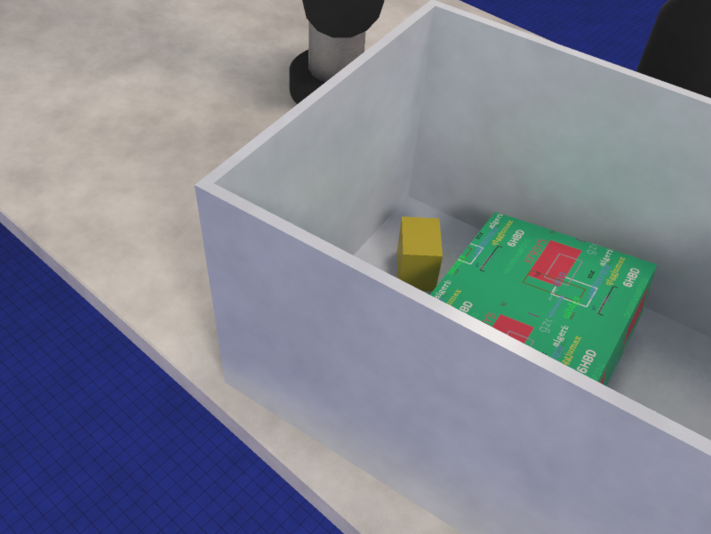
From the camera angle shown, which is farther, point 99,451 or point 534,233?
point 99,451

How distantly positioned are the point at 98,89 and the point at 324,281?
0.585 meters

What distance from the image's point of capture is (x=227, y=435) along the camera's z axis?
127.7cm

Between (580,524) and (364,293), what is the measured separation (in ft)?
0.630

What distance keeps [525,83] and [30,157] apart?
0.533 m

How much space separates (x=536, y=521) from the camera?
1.492 feet

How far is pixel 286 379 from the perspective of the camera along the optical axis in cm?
53.2

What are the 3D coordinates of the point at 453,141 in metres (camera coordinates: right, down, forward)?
(0.094, -0.120, 0.685)

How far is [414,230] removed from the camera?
66.2 cm

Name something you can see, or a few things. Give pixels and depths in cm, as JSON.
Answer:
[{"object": "block", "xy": [419, 252], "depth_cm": 64.3}]

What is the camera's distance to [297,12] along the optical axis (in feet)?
3.355

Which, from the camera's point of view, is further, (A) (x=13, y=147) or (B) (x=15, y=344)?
(B) (x=15, y=344)

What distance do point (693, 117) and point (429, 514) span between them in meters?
0.360

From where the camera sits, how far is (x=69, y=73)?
89.3 centimetres

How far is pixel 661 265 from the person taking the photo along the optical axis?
63.8 centimetres

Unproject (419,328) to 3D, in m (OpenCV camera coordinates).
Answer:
(0.036, 0.035, 0.399)

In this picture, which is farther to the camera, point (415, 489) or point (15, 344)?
point (15, 344)

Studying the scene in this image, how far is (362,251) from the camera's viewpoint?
708 millimetres
